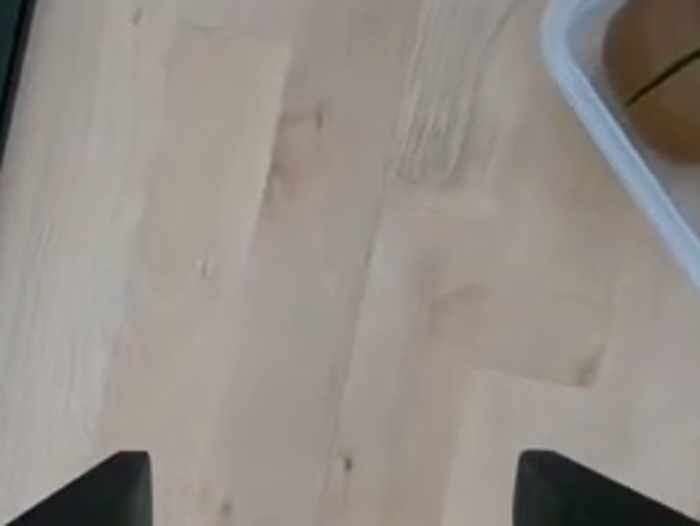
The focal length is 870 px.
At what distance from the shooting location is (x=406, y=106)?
35.4cm

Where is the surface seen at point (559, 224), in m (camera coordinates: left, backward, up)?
(-0.079, -0.347, 0.014)

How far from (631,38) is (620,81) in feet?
0.046

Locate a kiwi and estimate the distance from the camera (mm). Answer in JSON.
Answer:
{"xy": [682, 65], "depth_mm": 304}

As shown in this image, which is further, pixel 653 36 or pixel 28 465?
pixel 28 465

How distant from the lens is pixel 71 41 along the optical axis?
1.183 ft

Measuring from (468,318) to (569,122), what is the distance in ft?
0.279

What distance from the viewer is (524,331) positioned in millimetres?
342

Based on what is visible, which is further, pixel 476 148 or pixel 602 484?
pixel 476 148

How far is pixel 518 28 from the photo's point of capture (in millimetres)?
356

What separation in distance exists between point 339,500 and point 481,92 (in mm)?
169

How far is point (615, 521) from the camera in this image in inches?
3.33

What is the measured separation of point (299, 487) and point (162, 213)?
0.404ft

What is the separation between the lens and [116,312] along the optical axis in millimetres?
347

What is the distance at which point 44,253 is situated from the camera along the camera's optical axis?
0.351m

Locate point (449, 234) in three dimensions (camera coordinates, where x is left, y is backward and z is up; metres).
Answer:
(-0.038, -0.347, 0.010)

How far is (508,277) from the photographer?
345 millimetres

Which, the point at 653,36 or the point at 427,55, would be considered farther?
the point at 427,55
